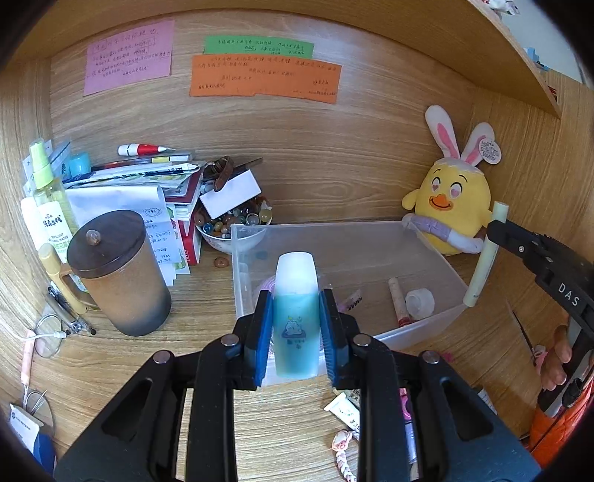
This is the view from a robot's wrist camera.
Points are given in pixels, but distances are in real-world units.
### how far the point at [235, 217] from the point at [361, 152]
About 23.3 centimeters.

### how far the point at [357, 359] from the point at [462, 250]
About 33.8 centimeters.

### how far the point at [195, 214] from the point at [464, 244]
About 40.6 centimeters.

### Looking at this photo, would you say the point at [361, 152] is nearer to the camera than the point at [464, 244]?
no

